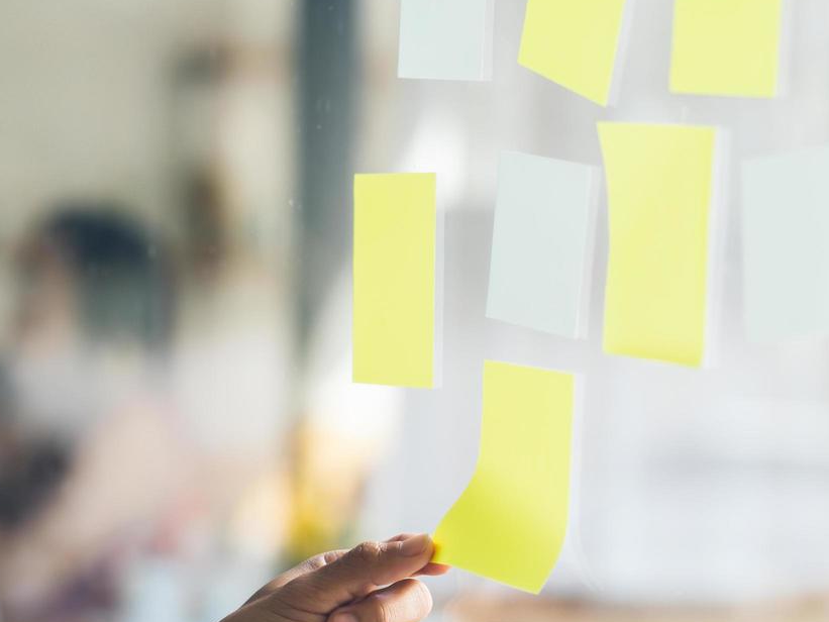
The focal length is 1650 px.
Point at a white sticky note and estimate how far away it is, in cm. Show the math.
Position in the image: (805, 242)
Edge pixels: (801, 336), (808, 149)
Size in pixels = sqrt((808 - 801)^2 + (336 - 149)^2) = 187 px
True size: about 10.2 cm
Distance = focal length * true size / size in pixels = 1650 * 10.2 / 187 = 90.0 cm
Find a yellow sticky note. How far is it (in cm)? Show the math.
Position in the image: (656, 239)
Edge pixels: (656, 358), (659, 124)
Size in pixels = sqrt((659 - 656)^2 + (358 - 124)^2) = 234 px
True size: about 12.6 cm
Distance = focal length * true size / size in pixels = 1650 * 12.6 / 234 = 88.8 cm
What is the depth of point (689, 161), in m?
0.883
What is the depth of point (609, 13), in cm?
90.4
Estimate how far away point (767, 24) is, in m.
0.865
